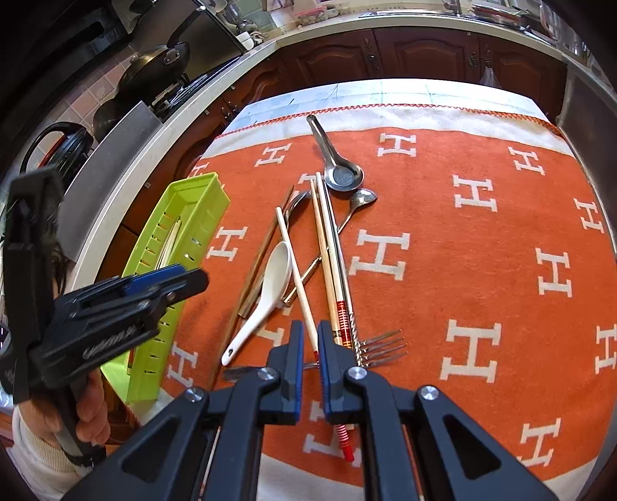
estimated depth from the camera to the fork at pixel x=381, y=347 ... 16.0 centimetres
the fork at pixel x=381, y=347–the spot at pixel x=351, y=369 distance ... 8.9 centimetres
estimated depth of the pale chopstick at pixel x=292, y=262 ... 20.3 centimetres
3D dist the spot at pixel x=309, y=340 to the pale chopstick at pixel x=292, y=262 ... 6.7 centimetres
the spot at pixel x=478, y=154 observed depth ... 19.7 centimetres
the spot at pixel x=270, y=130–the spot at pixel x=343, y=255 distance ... 28.7 centimetres
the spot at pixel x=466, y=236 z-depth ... 17.0 centimetres
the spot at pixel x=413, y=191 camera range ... 20.6 centimetres
